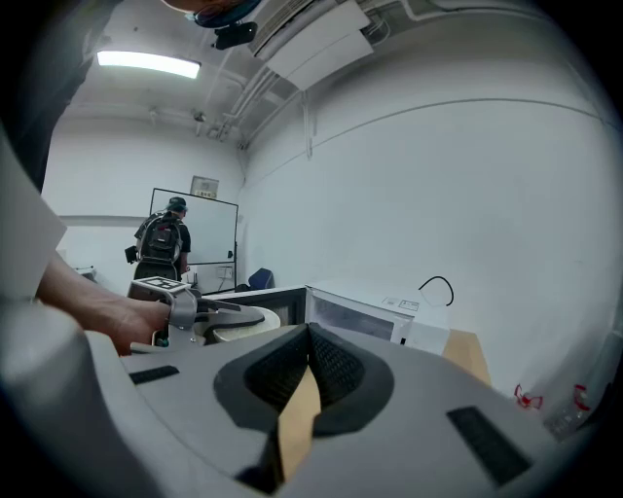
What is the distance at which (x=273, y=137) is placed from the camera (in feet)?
5.845

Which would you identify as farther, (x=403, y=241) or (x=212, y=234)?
(x=212, y=234)

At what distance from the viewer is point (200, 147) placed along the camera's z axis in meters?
1.807

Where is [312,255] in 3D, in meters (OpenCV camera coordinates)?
(0.010, 0.054, 1.232)

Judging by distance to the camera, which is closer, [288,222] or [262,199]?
[288,222]

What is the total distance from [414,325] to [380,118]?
130.3 centimetres

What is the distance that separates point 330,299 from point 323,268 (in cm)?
72.3

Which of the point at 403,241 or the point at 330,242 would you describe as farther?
the point at 330,242

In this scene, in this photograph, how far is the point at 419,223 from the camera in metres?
0.704

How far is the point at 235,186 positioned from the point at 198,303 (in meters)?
2.740

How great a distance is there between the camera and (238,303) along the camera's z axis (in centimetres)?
34.4

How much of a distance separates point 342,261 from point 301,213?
0.602 m

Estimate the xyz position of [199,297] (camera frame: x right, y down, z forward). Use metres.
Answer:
(-0.151, 0.065, 0.164)

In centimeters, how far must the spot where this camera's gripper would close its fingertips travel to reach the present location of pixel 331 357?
3.6

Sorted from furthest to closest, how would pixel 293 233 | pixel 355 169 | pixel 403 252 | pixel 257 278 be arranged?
pixel 257 278
pixel 293 233
pixel 355 169
pixel 403 252

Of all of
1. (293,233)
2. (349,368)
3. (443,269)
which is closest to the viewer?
(349,368)

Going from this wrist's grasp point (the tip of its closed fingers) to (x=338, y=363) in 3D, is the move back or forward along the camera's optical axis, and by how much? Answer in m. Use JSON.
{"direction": "back", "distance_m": 0.033}

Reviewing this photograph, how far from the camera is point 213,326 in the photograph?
14.9 centimetres

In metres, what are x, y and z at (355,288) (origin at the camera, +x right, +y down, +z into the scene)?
(0.149, 0.134, 0.476)

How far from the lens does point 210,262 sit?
5.548ft

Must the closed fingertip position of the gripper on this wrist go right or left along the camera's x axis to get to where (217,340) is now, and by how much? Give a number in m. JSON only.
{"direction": "left", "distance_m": 0.106}

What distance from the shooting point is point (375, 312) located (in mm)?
330

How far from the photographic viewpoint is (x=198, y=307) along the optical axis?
0.150m

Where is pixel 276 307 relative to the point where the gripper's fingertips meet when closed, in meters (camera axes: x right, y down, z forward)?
(-0.098, 0.126, 0.315)

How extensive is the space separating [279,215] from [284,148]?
864 millimetres

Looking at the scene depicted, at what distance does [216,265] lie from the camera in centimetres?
204.8

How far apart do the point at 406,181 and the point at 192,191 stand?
271.8 cm
